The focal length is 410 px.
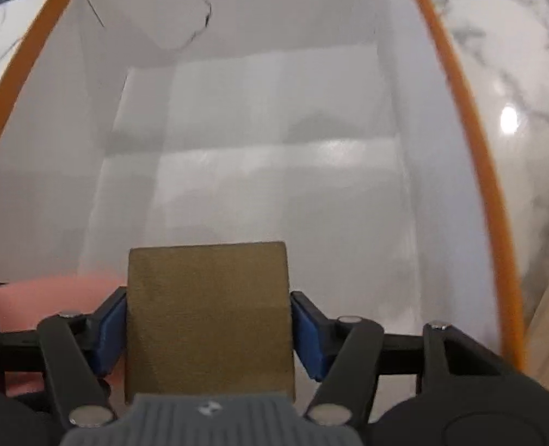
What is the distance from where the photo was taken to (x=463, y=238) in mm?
140

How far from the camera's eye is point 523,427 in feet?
0.17

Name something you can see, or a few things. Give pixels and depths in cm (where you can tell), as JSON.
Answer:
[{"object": "olive-gold block", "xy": [210, 315], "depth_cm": 12.3}, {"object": "pink cylinder", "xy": [44, 298]}, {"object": "white marble table", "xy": [518, 54], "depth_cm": 27.8}]

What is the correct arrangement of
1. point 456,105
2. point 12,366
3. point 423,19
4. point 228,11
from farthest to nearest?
1. point 228,11
2. point 423,19
3. point 456,105
4. point 12,366

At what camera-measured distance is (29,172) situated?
0.20 metres

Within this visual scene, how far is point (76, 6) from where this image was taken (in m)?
0.23

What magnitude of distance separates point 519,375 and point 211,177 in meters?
0.22

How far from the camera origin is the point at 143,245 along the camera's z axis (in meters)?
0.25

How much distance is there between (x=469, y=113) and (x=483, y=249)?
4.6cm

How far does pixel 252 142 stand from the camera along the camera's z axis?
270 mm

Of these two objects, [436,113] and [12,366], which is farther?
[436,113]

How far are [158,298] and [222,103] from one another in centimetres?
19.7

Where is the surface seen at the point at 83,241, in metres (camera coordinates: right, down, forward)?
(-0.126, 0.013, 0.251)

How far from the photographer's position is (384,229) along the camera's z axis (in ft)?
0.76

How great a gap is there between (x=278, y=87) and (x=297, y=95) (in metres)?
0.02

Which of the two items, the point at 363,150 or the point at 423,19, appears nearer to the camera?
the point at 423,19

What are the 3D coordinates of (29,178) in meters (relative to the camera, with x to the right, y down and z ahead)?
(-0.135, -0.024, 0.197)

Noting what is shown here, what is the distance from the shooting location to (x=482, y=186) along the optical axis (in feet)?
0.39
